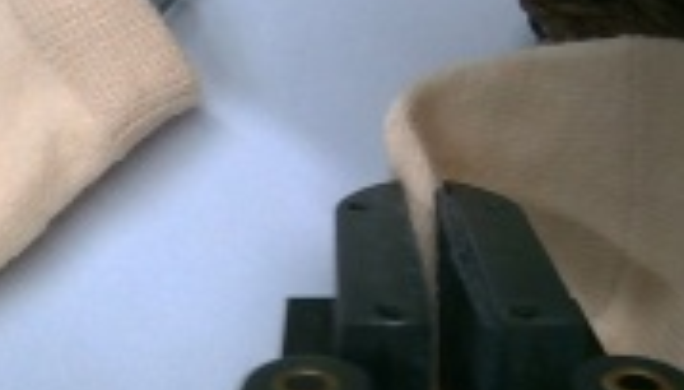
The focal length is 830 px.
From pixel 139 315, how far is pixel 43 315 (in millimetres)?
14

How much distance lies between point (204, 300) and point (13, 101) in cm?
4.1

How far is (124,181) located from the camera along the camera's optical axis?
0.125 meters

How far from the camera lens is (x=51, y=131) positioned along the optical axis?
4.73 inches

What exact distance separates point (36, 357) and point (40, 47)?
0.045m

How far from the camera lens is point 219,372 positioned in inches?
4.37

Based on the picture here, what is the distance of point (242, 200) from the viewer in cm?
12.2

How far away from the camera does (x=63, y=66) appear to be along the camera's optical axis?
12.1 centimetres

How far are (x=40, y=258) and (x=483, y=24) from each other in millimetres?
77

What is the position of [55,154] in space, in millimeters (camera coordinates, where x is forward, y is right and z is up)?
(120, -41, 6)

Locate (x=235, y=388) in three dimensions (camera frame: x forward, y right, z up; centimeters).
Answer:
(11.0, -1.4, -2.6)

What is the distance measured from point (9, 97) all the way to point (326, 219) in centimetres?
5.0

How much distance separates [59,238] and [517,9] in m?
0.079

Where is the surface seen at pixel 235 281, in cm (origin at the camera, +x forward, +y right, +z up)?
(11.7, -1.5, -1.2)

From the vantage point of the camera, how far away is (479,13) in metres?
0.134

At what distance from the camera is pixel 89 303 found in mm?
117

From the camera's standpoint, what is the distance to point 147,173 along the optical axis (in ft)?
0.412

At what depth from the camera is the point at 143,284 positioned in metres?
0.118
